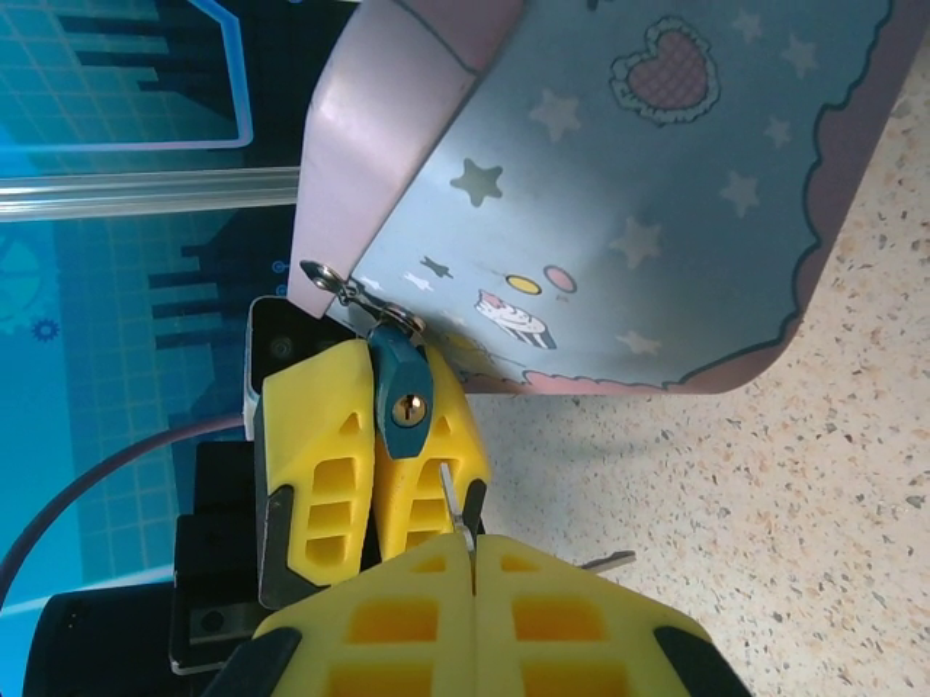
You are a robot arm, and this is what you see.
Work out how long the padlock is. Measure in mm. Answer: Approximately 31 mm
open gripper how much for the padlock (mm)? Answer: Approximately 14 mm
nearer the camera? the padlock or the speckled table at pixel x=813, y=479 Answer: The padlock
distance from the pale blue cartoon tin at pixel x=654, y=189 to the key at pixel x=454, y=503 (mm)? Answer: Approximately 101 mm
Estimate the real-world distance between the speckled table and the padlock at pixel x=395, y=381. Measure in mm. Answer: Approximately 130 mm
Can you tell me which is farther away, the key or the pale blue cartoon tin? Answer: The key
